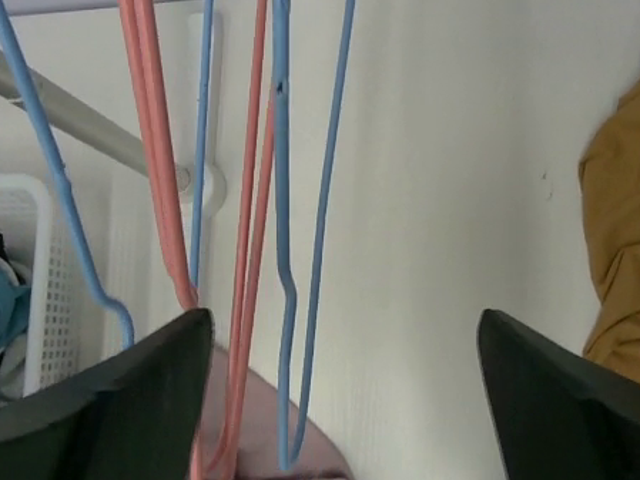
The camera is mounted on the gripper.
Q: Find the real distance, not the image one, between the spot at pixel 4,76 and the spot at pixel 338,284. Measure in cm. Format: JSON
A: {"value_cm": 31.2}
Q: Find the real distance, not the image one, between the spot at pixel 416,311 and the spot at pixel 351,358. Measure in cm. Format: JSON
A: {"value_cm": 7.3}
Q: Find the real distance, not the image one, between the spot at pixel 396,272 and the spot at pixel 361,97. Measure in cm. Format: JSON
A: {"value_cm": 17.7}
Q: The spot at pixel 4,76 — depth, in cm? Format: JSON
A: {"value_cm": 30.9}
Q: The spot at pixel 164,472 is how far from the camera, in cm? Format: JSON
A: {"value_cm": 11.2}
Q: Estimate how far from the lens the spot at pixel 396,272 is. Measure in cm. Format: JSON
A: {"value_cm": 51.0}
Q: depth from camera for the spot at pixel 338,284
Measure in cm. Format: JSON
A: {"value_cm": 52.2}
